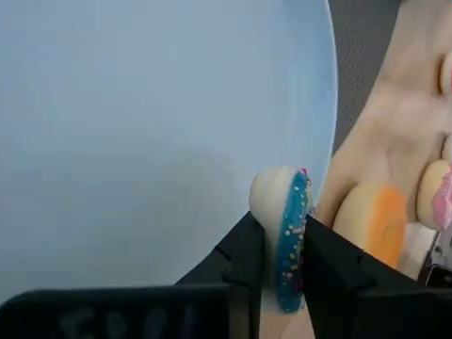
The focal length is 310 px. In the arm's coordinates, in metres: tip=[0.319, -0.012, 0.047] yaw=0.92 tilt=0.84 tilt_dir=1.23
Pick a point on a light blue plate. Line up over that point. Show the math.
Light blue plate: pixel (121, 123)
Going straight down, the gripper lands at: (220, 209)
Error right in the image ≈ -0.041 m
Error up in the image ≈ 0.036 m
Image right, in the arm's axes = (cos(yaw), sin(yaw)) = (cos(0.92), sin(0.92)) = (0.606, 0.796)
Image up, in the arm's axes = (-sin(yaw), cos(yaw)) = (-0.796, 0.606)
Move = error right × image right + error up × image up = -0.041 × (0.606, 0.796) + 0.036 × (-0.796, 0.606) = (-0.054, -0.011) m
Target = tip + move = (0.319, -0.012) + (-0.054, -0.011) = (0.265, -0.023) m
Distance to move = √((-0.054)² + (-0.011)²) = 0.055 m
Lined up before the move (within 0.02 m)? 0.055 ≥ 0.02, so no
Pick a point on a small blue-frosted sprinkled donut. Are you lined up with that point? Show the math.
Small blue-frosted sprinkled donut: pixel (282, 192)
Going straight down, the gripper lands at: (220, 209)
Error right in the image ≈ -0.018 m, ignoring height (the point only appears right of the landing spot because of the viewpoint)
Error up in the image ≈ 0.017 m
Image right, in the arm's axes = (cos(yaw), sin(yaw)) = (cos(0.92), sin(0.92)) = (0.606, 0.796)
Image up, in the arm's axes = (-sin(yaw), cos(yaw)) = (-0.796, 0.606)
Move = error right × image right + error up × image up = -0.018 × (0.606, 0.796) + 0.017 × (-0.796, 0.606) = (-0.024, -0.004) m
Target = tip + move = (0.319, -0.012) + (-0.024, -0.004) = (0.295, -0.016) m
Distance to move = √((-0.024)² + (-0.004)²) = 0.024 m
Lined up (within 0.02 m)? 0.024 ≥ 0.02, so no
